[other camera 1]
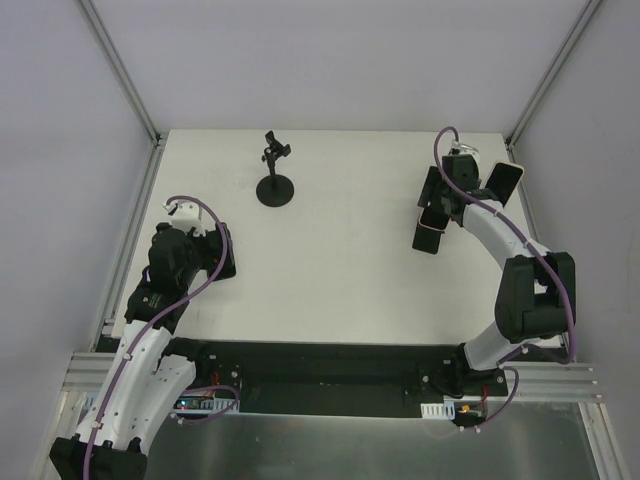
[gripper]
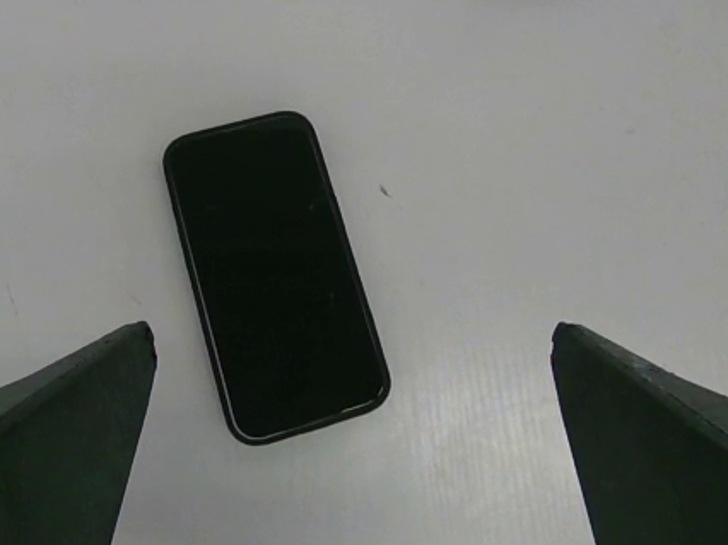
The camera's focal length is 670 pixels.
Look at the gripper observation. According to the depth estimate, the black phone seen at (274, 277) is 310 mm from the camera.
